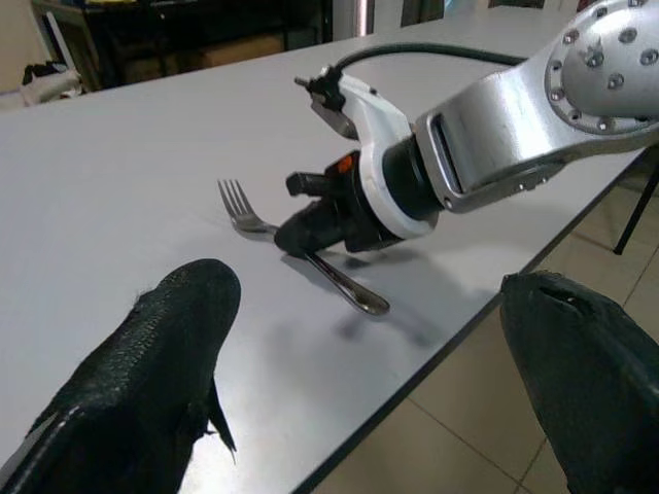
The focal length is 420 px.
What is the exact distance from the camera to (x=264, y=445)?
0.21 metres

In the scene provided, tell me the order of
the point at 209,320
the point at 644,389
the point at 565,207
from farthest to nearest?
1. the point at 565,207
2. the point at 209,320
3. the point at 644,389

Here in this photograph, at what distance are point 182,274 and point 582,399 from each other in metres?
0.08

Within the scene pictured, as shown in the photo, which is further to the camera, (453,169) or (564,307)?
(453,169)

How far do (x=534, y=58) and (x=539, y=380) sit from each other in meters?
0.14

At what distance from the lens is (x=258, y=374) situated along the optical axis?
24.0 cm

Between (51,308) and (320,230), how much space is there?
7.54 inches

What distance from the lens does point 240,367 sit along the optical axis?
0.797 ft

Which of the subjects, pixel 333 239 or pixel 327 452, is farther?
pixel 333 239

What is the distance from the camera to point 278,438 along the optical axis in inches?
8.30

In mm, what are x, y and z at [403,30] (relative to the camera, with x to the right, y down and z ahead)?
(163, -494, 937)

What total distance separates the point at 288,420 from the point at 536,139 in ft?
0.59

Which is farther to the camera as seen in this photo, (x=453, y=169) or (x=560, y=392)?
(x=453, y=169)

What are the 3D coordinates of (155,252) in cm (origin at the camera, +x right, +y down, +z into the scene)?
(-13.7, 0.4, 32.7)

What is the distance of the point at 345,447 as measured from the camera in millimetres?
213

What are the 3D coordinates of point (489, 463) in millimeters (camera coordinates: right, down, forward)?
(308, 418, 803)

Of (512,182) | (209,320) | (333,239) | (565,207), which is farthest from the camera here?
(565,207)

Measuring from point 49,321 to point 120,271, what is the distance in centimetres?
5.6

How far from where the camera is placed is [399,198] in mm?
224

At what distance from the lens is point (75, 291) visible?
0.971 ft

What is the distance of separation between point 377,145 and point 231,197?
0.633 ft

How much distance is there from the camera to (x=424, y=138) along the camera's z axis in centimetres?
20.5

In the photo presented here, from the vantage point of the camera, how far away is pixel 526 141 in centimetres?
17.6
